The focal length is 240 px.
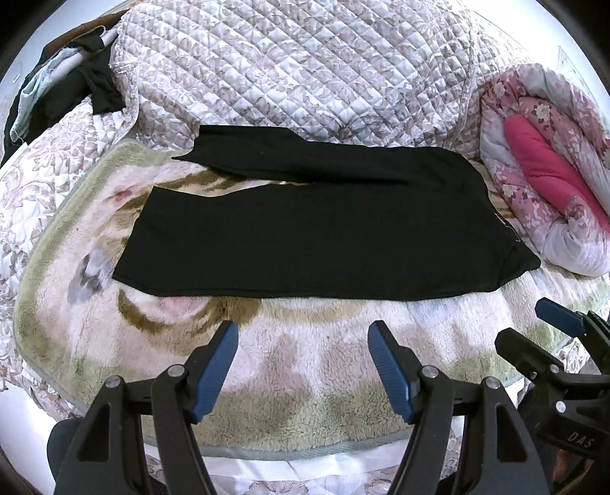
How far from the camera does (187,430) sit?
46 millimetres

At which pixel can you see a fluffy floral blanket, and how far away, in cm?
[305,362], 18.4 cm

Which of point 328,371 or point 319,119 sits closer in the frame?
point 328,371

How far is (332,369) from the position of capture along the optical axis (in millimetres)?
181

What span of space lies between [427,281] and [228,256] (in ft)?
0.72

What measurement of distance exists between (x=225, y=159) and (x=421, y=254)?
0.33 m

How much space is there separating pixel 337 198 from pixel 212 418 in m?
0.30

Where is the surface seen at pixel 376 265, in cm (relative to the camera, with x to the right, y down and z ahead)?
(8.1, 0.4, 24.4)

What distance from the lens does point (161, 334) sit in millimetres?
192

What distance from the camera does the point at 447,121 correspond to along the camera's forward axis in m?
0.40

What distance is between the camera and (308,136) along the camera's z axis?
1.448 feet

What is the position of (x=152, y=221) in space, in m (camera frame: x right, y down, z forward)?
(-0.193, -0.052, 0.257)

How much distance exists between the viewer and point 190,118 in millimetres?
379

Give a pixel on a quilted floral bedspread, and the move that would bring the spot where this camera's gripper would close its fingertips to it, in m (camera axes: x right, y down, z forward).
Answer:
(297, 76), offset (-0.006, -0.408, 0.234)

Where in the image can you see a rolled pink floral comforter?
(545, 171)

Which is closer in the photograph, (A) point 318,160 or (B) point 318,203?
(B) point 318,203

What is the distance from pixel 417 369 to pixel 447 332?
168 mm

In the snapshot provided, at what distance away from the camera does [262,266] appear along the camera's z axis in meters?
0.24

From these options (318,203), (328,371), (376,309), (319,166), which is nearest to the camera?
(328,371)

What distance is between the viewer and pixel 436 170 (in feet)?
1.21
